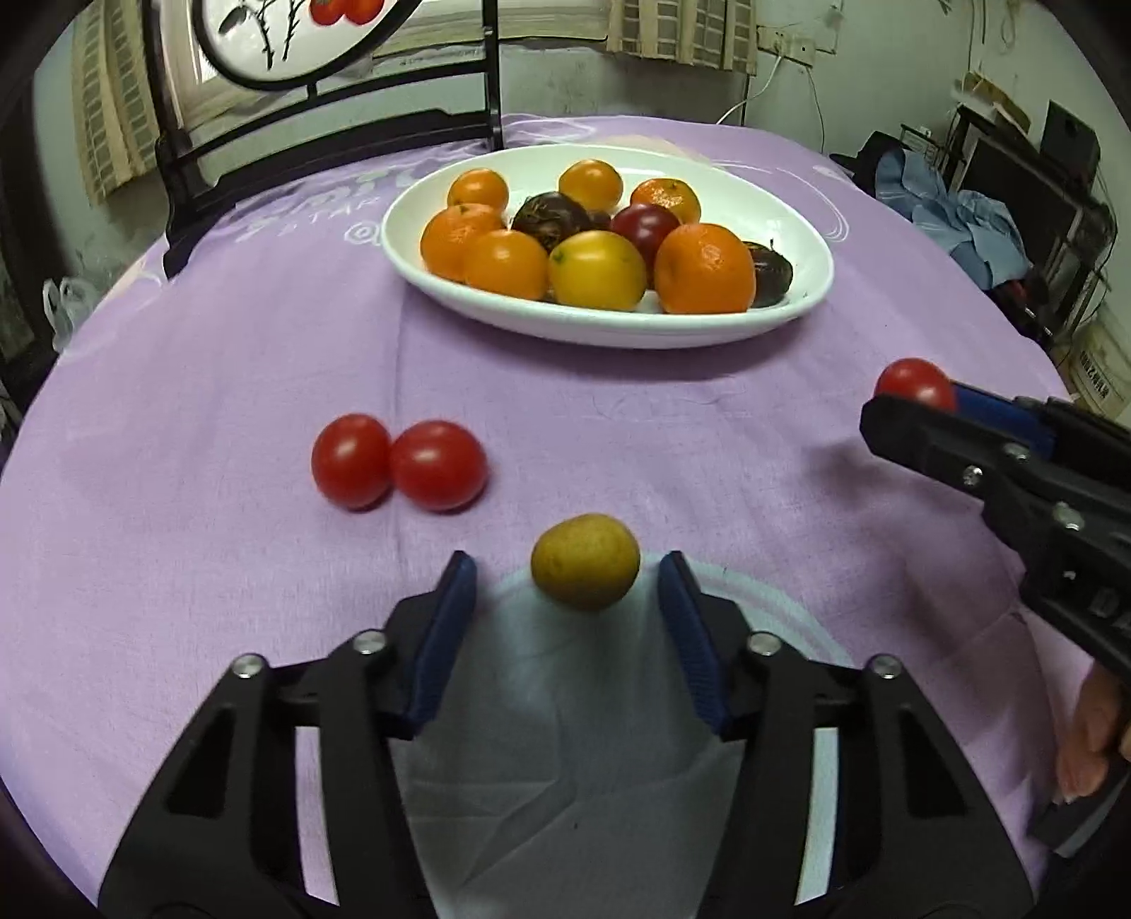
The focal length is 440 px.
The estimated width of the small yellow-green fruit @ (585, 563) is 1.1 inches.
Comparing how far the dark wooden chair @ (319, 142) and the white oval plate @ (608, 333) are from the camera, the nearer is the white oval plate.
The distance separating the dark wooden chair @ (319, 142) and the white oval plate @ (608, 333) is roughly 15.1 inches.
